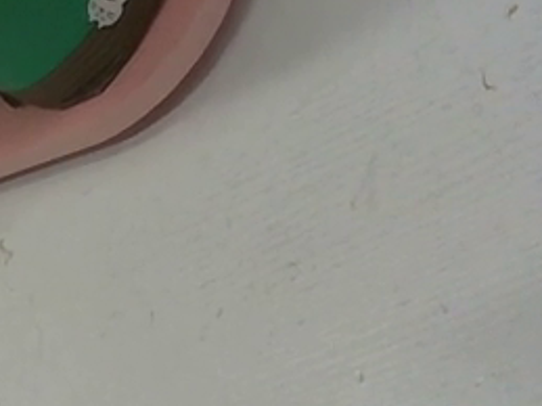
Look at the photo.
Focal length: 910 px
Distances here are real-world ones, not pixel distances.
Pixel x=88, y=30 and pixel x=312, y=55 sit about 9.5 cm from each other.
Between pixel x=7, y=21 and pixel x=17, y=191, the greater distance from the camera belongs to pixel x=17, y=191.
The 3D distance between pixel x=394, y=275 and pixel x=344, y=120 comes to 7.1 cm.
